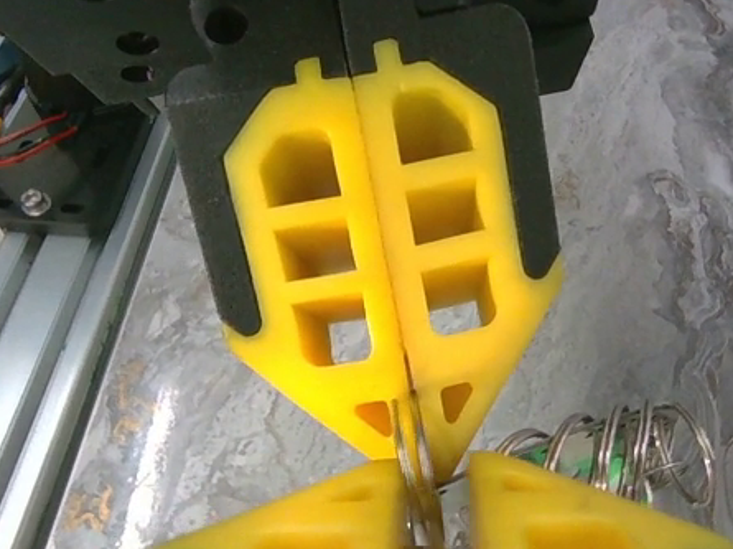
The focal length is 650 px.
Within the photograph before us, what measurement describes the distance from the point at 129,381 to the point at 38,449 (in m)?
0.041

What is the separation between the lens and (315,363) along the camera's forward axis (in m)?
0.096

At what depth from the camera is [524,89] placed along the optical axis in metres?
0.090

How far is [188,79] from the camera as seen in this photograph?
94mm

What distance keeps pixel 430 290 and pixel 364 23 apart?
0.040 meters

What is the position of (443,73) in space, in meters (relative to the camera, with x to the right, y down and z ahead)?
(0.011, -0.029, 0.089)

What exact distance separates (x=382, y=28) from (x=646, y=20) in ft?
1.406

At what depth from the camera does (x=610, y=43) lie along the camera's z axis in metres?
0.421

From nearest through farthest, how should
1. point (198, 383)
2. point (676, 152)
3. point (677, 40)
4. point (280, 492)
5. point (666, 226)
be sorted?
point (280, 492), point (198, 383), point (666, 226), point (676, 152), point (677, 40)

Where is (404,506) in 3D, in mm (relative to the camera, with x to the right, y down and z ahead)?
(5, 29, 83)

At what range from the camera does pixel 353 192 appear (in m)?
0.092

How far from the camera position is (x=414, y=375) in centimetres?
9.5

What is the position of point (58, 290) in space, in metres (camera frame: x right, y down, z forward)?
(-0.143, 0.007, 0.317)

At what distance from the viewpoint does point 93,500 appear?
263 millimetres

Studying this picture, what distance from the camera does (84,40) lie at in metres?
0.106

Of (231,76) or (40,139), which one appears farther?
(40,139)

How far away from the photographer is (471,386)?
0.096m

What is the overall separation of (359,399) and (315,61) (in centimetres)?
4.9

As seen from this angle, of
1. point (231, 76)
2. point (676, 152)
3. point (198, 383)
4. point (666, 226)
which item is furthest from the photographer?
point (676, 152)

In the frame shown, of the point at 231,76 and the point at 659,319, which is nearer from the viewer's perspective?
the point at 231,76

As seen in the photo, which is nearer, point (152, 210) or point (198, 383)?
point (198, 383)

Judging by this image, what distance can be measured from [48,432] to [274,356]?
22.3 cm

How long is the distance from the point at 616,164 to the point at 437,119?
0.991 feet
